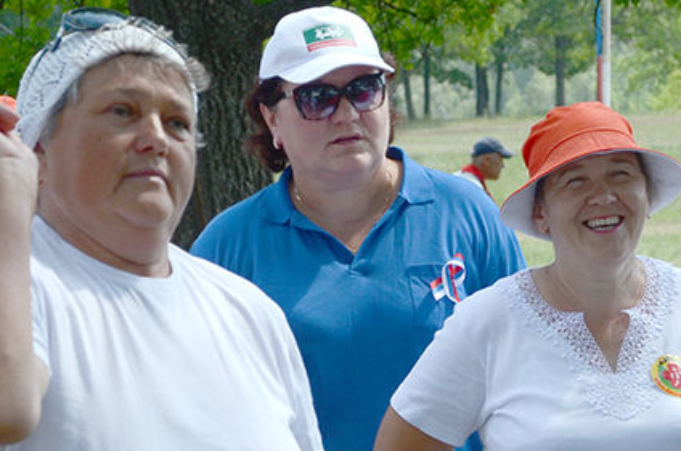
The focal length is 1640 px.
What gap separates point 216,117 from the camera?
9.59 metres

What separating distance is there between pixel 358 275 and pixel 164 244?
1.32 meters

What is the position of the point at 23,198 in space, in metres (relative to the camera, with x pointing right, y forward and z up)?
(-0.41, 2.09, 0.04)

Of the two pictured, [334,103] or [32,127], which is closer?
[32,127]

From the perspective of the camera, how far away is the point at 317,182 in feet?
12.5

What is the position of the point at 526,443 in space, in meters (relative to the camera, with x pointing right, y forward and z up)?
(0.36, 3.18, -0.43)

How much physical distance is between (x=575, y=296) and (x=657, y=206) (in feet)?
1.23

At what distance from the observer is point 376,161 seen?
380 cm

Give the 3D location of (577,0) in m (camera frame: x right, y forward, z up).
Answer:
(8.80, 61.65, 8.34)

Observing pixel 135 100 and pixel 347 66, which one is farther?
pixel 347 66

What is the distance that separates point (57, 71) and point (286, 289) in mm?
1369

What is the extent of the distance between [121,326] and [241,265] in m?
1.55

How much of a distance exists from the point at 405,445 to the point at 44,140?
124 cm

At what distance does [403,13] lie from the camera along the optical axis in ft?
42.6

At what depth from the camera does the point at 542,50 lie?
71530 mm

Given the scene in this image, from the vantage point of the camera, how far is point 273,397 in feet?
8.08

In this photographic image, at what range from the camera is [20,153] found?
2142 millimetres

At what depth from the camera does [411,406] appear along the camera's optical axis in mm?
3302

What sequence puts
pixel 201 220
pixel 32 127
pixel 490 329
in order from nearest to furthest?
pixel 32 127, pixel 490 329, pixel 201 220

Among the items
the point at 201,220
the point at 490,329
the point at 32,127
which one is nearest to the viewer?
the point at 32,127

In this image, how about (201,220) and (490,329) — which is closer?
(490,329)

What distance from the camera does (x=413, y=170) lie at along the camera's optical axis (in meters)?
3.89

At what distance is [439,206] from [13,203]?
186 centimetres
